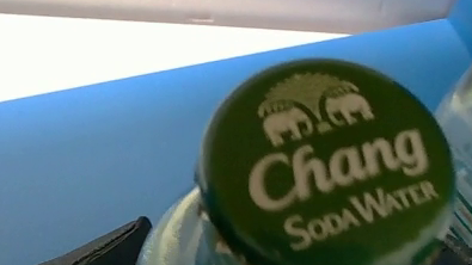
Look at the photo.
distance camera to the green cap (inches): 3
